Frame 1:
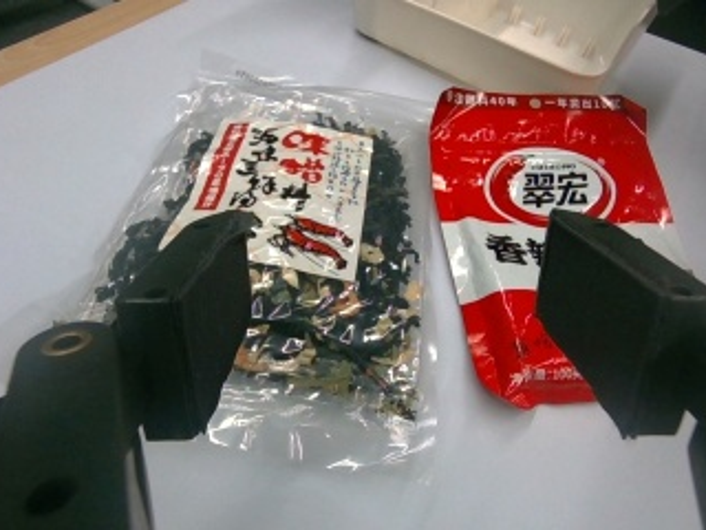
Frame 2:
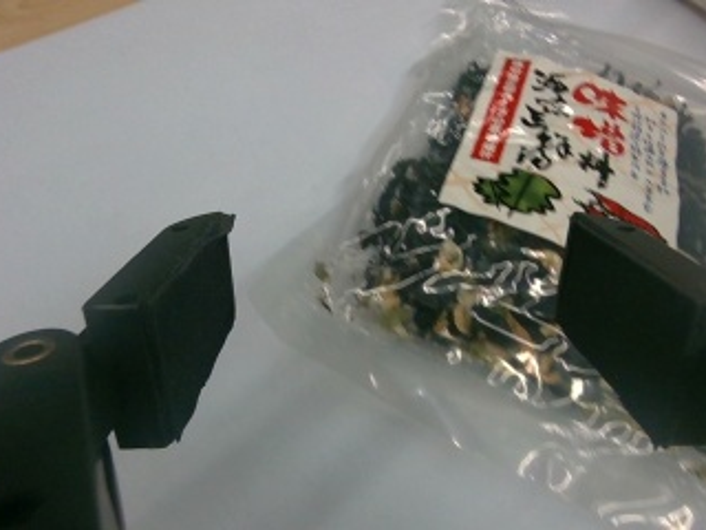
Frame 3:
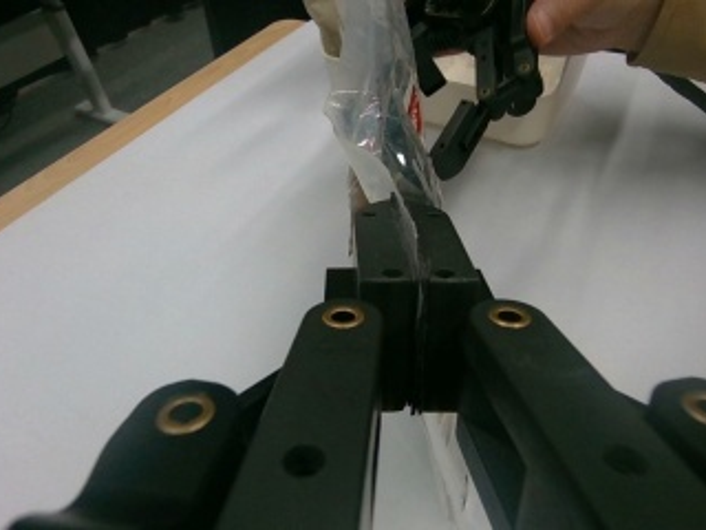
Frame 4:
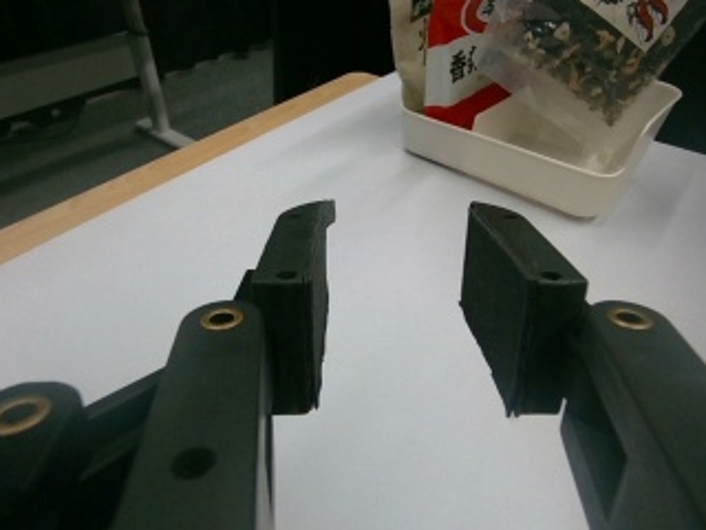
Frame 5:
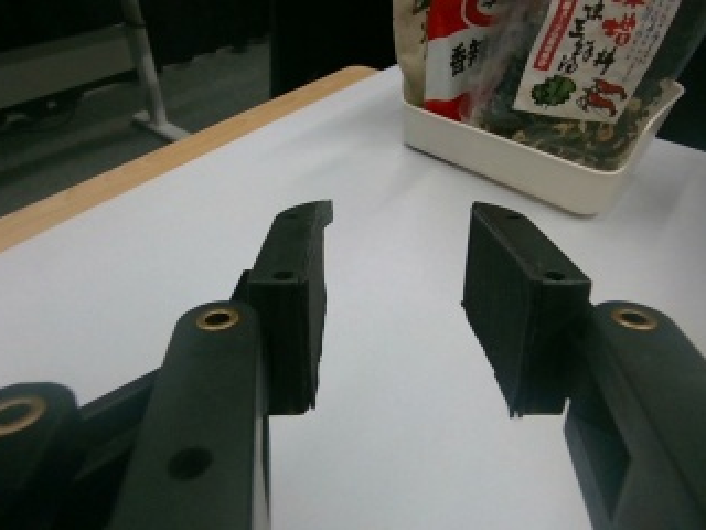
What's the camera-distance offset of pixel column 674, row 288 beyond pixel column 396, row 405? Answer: About 3.3 inches.
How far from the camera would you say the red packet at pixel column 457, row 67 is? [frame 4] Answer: It's roughly 17.3 inches from the lens.
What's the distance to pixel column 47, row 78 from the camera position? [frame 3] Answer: 81.9 inches from the camera.
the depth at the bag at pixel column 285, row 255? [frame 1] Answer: About 9.6 inches from the camera.
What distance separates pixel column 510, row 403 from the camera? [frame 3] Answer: The depth is 2.5 inches.
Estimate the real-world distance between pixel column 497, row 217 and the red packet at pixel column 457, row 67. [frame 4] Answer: It comes to 15.1 inches.
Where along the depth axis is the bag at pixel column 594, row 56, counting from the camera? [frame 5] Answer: Estimated at 14.6 inches.
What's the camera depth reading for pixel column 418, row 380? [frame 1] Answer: It's roughly 8.9 inches from the lens.
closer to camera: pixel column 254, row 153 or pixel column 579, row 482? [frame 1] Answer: Pixel column 579, row 482 is in front.
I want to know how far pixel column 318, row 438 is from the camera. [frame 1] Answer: Estimated at 8.3 inches.
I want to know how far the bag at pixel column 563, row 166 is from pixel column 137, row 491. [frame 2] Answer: Just about 8.2 inches.
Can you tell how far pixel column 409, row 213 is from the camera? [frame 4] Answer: About 17.0 inches from the camera.
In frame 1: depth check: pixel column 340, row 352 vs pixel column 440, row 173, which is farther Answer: Pixel column 440, row 173 is deeper.
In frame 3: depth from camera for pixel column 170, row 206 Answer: Depth: 15.4 inches.
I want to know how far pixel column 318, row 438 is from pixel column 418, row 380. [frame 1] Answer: They're about 2.1 inches apart.
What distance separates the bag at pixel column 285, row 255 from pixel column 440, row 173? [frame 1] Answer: That's roughly 5.0 inches.
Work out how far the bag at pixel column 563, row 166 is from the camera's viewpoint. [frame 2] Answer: The bag at pixel column 563, row 166 sits about 8.2 inches away.
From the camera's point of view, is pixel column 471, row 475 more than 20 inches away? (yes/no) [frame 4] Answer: no
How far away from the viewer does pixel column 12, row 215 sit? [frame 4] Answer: Roughly 60.6 inches.
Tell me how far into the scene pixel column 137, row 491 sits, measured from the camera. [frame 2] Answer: I'd estimate 6.3 inches.
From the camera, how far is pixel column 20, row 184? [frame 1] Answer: Roughly 11.6 inches.
